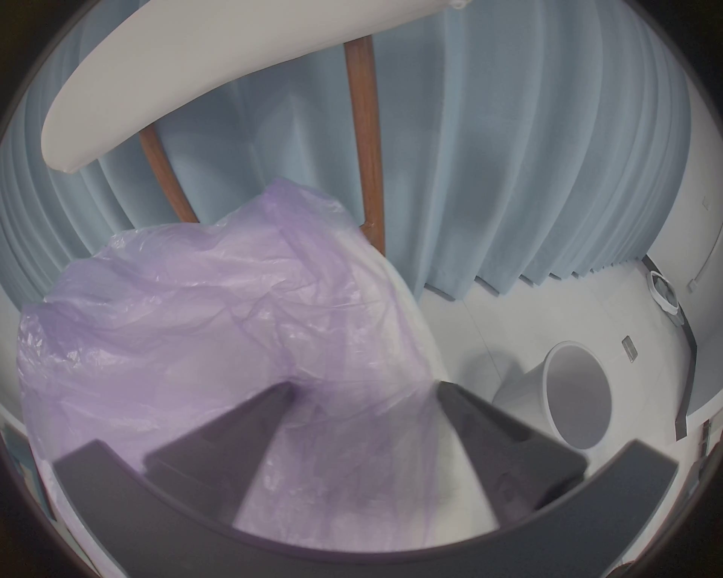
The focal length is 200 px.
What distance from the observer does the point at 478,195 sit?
1.225 ft

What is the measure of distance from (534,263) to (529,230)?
24.0cm

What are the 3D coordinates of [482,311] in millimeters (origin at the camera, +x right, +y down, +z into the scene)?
(417, 74, 609)

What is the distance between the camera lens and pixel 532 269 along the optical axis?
23.85 inches

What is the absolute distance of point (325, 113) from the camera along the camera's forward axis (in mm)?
214

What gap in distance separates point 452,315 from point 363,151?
1.849 ft

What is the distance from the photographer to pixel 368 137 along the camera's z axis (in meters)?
0.183

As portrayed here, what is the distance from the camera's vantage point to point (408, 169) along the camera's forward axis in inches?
12.19

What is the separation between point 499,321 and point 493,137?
55.4 centimetres

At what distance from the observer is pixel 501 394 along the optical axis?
400 mm

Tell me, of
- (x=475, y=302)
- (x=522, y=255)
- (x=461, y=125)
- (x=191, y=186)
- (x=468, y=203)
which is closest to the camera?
(x=191, y=186)

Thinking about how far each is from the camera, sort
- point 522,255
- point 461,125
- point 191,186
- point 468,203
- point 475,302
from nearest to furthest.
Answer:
point 191,186, point 461,125, point 468,203, point 522,255, point 475,302

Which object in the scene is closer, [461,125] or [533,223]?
[461,125]

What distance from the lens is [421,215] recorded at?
36.8cm

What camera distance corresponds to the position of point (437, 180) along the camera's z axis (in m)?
0.303

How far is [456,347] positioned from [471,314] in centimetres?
13.9

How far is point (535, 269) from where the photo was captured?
1.960 ft

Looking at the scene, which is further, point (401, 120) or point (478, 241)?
point (478, 241)

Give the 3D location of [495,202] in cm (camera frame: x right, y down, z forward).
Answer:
(29.6, -19.3, 35.8)

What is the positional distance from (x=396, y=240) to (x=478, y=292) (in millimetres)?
430

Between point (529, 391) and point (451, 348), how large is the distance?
26.4 centimetres

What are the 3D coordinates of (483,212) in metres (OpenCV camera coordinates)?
(0.284, -0.180, 0.391)

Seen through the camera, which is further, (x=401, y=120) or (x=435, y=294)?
(x=435, y=294)
